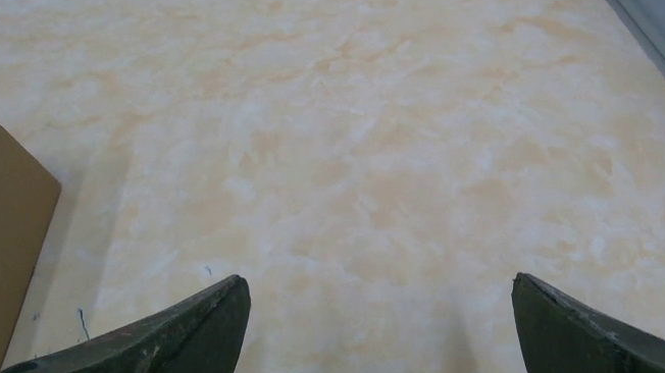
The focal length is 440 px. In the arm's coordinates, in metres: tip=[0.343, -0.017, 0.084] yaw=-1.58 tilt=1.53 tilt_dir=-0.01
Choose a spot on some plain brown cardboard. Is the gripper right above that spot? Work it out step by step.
Plain brown cardboard: pixel (9, 190)
Spot straight below the gripper: (394, 362)
Offset right in the image ≈ -0.208 m
Offset up in the image ≈ 0.086 m
Image right, in the arm's axes = (cos(yaw), sin(yaw)) = (cos(-1.58), sin(-1.58)) = (-0.009, -1.000)
Image up, in the arm's axes = (-sin(yaw), cos(yaw)) = (1.000, -0.009)
Move = offset right · image right + offset up · image up = -0.208 · (-0.009, -1.000) + 0.086 · (1.000, -0.009) = (0.088, 0.207) m
Target = tip + move = (0.343, -0.017) + (0.088, 0.207) = (0.431, 0.190) m
Length of the move = √(0.088² + 0.207²) = 0.225 m
Lined up (within 0.02 m)? 0.225 ≥ 0.02, so no
